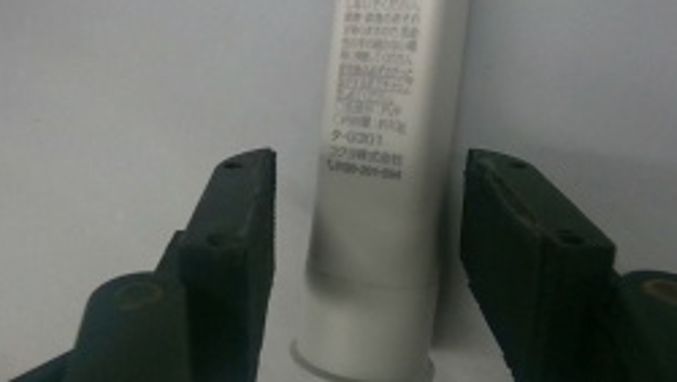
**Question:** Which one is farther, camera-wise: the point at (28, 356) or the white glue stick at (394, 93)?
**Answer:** The point at (28, 356) is further away.

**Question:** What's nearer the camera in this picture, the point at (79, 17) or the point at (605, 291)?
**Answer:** The point at (605, 291) sits closer.

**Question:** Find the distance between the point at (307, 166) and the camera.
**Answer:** Depth: 12.7 centimetres.

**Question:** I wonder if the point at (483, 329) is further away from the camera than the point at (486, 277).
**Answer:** yep

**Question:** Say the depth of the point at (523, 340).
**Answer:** Its depth is about 7.3 centimetres.

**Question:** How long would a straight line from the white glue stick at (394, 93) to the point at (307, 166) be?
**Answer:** I'd say 4.3 centimetres.

